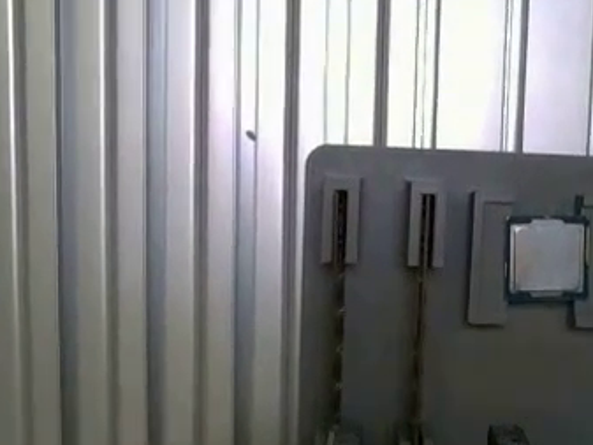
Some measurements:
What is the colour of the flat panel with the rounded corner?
The panel is dark grey.
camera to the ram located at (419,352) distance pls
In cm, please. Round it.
Somewhere near 30 cm.
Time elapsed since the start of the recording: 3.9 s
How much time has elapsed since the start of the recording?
3.9 seconds
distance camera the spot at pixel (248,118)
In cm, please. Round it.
About 32 cm from the camera.
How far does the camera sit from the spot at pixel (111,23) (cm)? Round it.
32 cm, roughly.
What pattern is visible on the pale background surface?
Vertical ridges
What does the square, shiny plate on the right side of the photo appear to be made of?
Metal
